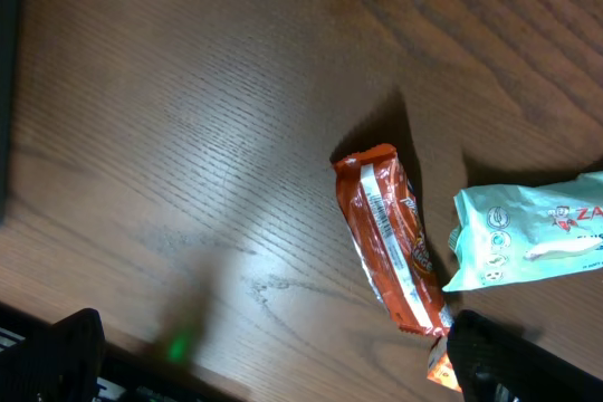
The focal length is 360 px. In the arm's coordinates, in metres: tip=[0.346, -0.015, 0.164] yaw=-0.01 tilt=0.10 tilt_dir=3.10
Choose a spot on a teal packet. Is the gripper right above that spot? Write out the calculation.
Teal packet: pixel (545, 232)
Going straight down, the gripper lands at: (299, 139)
Offset right in the picture ~ 0.151 m
Offset up in the picture ~ -0.037 m
Picture right, in the arm's axes = (cos(yaw), sin(yaw)) = (cos(-0.01), sin(-0.01)) = (1.000, -0.010)
Picture up, in the arm's axes = (-sin(yaw), cos(yaw)) = (0.010, 1.000)
Move = offset right * picture right + offset up * picture up = 0.151 * (1.000, -0.010) + (-0.037) * (0.010, 1.000) = (0.151, -0.039) m
New position = tip + move = (0.346, -0.015) + (0.151, -0.039) = (0.497, -0.054) m
Length of the move = sqrt(0.151**2 + (-0.039)**2) = 0.156 m
Lined up (within 0.02 m)? 0.156 >= 0.02, so no
